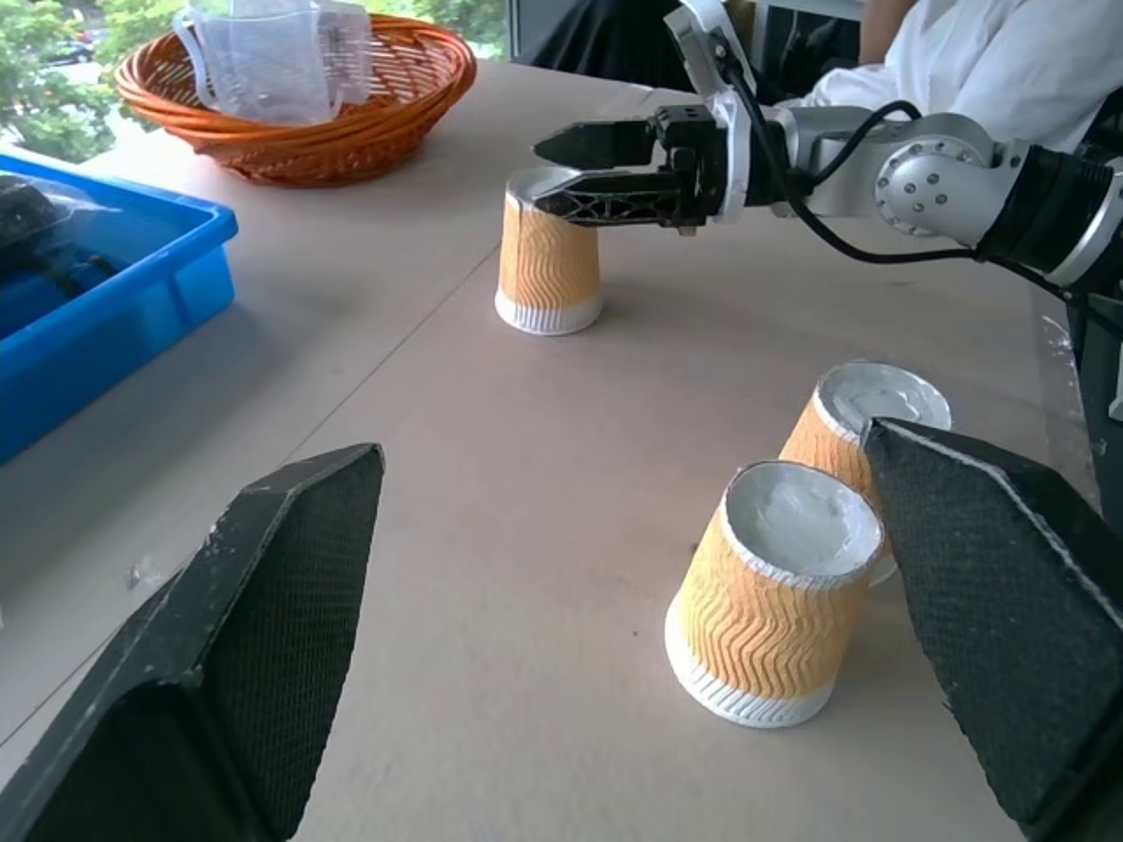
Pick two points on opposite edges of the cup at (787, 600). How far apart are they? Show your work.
Physical span ≈ 5.7 cm
Edges: (692, 565), (853, 624)
Span in pixels = √((853 - 692)² + (624 - 565)²) = 171 px
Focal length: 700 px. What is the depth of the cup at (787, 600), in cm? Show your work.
Depth = focal length × physical span / span in pixels = 700 × 5.7 / 171 = 23.3 cm
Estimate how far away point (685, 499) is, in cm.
34.2
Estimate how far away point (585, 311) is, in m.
0.428
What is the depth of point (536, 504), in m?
0.340
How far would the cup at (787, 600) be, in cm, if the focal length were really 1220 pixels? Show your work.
Depth = focal length × physical span / span in pixels = 1220 × 5.7 / 171 = 40.7 cm
